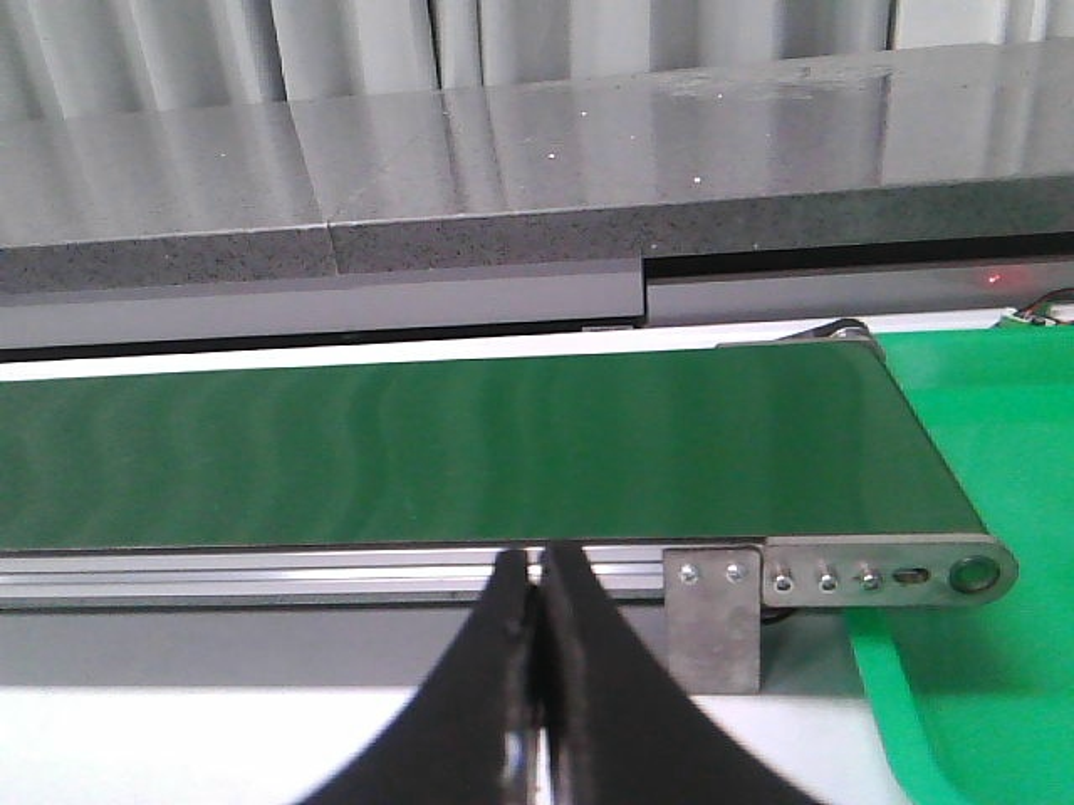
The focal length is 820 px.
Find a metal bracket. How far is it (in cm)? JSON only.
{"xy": [710, 582], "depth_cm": 29.3}
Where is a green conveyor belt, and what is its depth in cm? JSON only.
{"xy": [781, 436], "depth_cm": 34.2}
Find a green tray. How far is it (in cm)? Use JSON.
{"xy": [970, 686], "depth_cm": 30.6}
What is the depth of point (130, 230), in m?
0.62
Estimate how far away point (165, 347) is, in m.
0.66
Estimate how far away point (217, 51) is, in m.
1.18
